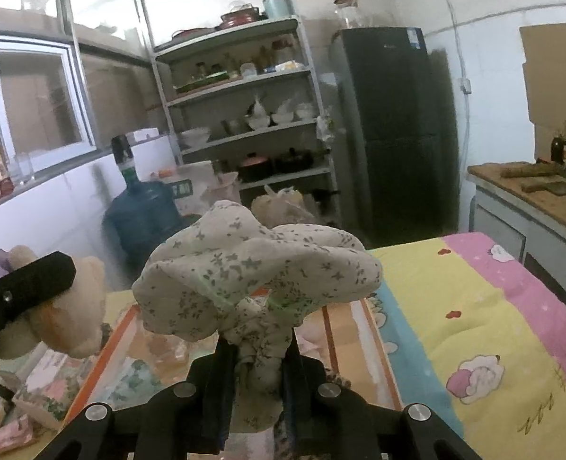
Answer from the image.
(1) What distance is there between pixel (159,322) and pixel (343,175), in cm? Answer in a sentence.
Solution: The distance from pixel (159,322) to pixel (343,175) is 216.0 cm.
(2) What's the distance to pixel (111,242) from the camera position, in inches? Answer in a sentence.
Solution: Relative to the camera, pixel (111,242) sits at a depth of 38.4 in.
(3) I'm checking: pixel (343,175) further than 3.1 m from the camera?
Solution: No
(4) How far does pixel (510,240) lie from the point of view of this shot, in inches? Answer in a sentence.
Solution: The depth of pixel (510,240) is 30.7 in.
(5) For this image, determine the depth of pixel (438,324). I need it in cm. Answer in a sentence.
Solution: From where the picture was taken, pixel (438,324) is about 26.7 cm away.
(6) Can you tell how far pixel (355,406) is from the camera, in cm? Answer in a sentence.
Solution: The z-distance from the camera to pixel (355,406) is 6.9 cm.
